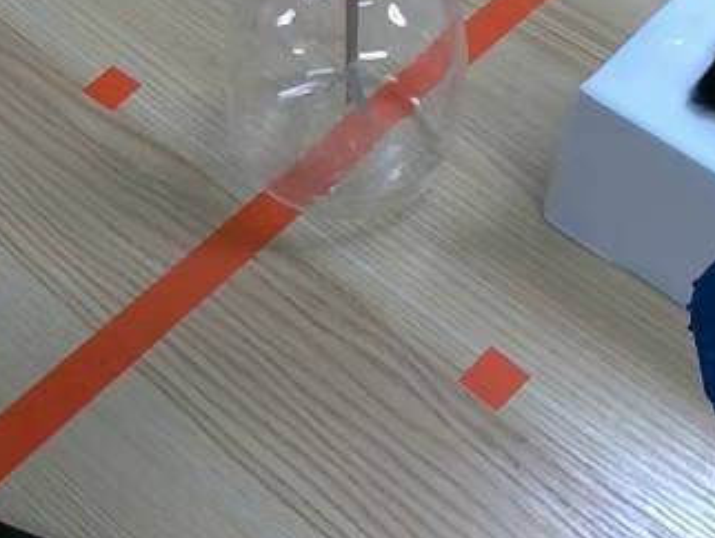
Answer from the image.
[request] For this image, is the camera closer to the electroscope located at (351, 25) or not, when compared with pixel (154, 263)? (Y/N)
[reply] Y
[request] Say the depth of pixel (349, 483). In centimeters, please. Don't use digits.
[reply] thirty-one centimetres
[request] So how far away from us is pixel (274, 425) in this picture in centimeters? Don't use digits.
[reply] thirty-two centimetres
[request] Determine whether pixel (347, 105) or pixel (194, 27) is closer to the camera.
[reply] pixel (347, 105)
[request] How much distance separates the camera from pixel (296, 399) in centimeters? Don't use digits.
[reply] thirty-two centimetres
